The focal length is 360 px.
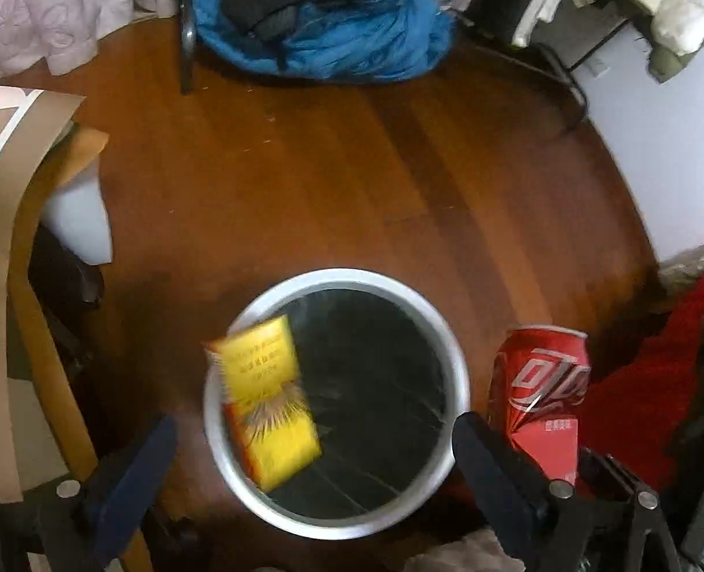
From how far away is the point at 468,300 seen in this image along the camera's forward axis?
0.70 meters

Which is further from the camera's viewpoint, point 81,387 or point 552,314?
point 552,314

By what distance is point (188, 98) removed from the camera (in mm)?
604

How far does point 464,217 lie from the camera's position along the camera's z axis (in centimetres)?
75.6

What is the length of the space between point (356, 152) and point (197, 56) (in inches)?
17.63

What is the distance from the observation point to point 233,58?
566 millimetres

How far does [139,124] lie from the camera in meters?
0.55

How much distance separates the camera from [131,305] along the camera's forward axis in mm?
475

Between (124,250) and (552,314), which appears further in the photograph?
(552,314)

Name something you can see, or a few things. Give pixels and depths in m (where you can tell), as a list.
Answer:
- yellow carton (272, 398)
- round white bin (339, 404)
- wooden floor (339, 165): 0.675 m

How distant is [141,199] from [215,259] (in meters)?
0.18

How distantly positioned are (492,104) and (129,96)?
3.279 feet

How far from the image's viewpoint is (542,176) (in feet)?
3.07

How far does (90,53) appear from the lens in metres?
0.53

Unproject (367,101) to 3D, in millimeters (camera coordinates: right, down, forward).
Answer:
(48, -437, 756)

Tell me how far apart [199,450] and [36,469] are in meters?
0.36

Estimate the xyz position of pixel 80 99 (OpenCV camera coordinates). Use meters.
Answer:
(-0.226, -0.171, 0.206)

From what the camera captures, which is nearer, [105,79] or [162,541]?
[162,541]
